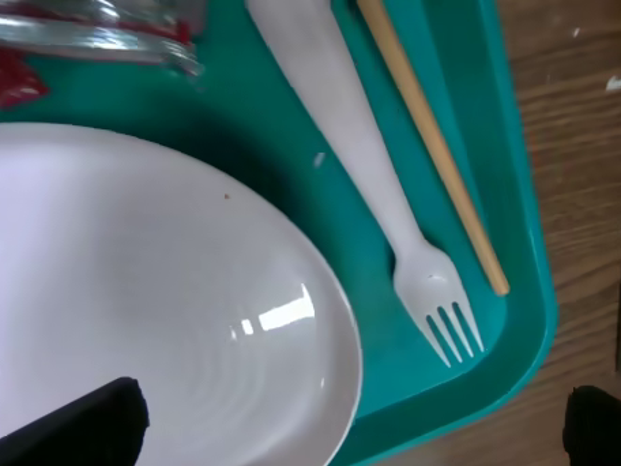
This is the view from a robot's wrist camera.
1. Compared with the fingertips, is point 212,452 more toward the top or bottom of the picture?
Bottom
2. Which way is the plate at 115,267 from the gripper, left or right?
Left
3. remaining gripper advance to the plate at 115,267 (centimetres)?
6.8 centimetres
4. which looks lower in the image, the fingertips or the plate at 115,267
The fingertips
